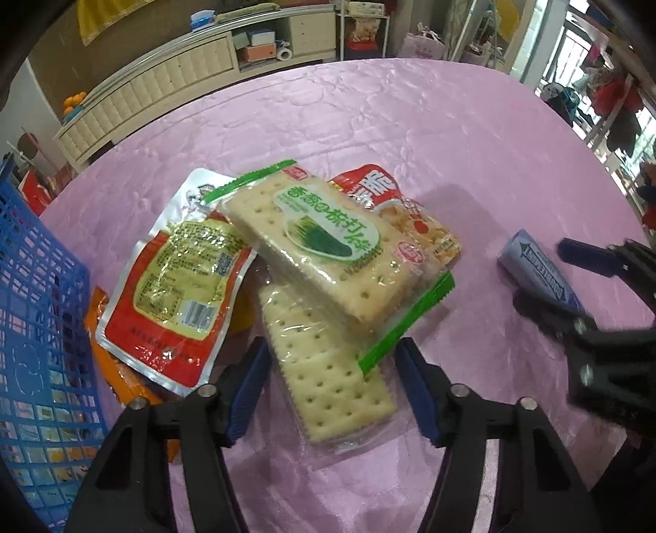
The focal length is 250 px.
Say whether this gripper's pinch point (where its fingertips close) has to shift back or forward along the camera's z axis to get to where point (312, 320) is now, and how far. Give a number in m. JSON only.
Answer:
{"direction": "back", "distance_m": 0.028}

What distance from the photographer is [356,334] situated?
9.3 cm

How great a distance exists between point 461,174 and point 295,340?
0.543ft

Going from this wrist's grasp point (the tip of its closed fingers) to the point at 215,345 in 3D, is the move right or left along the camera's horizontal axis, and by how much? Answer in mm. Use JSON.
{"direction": "left", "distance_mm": 52}

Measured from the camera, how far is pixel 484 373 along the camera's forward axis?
0.356 feet

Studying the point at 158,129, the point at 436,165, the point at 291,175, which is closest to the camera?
the point at 291,175

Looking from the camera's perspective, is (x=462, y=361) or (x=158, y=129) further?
(x=158, y=129)

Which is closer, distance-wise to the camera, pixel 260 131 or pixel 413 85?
pixel 260 131

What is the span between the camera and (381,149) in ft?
0.56

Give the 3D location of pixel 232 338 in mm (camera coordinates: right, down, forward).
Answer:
(-50, 32, 116)

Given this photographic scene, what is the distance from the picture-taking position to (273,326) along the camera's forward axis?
0.345 feet

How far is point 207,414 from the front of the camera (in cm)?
6.4

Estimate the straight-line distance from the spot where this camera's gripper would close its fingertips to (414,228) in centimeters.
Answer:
7.7

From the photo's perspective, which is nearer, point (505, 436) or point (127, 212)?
point (505, 436)

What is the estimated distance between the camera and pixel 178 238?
0.409 feet

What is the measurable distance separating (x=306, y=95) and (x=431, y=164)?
0.478 feet

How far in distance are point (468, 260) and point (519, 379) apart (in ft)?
0.26

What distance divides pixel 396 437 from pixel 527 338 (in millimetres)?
97

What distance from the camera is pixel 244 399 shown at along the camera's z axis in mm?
78

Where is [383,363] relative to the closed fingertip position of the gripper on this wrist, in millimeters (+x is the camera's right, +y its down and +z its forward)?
(25, 7, -18)

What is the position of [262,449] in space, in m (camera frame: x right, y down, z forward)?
(-0.033, 0.084, 0.095)

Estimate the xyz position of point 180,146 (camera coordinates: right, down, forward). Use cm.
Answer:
(-14.3, -12.1, 18.2)

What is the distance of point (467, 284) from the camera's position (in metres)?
0.13

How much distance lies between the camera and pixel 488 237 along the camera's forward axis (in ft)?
0.46

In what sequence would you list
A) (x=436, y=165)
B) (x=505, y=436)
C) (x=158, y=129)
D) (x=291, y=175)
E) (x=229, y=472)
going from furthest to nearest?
1. (x=158, y=129)
2. (x=436, y=165)
3. (x=291, y=175)
4. (x=229, y=472)
5. (x=505, y=436)

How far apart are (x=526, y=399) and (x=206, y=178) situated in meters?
0.22

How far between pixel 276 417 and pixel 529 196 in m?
0.24
